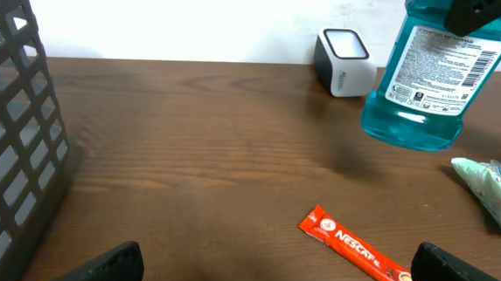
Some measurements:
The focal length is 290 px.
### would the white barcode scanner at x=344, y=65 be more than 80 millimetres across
Yep.

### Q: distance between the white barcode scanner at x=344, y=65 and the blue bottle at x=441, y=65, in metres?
Roughly 0.307 metres.

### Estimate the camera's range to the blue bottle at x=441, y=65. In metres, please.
Roughly 0.191 metres.

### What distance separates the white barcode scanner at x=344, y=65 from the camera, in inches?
Roughly 19.0 inches.

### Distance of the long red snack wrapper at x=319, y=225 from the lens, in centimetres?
Roughly 28.1 centimetres.

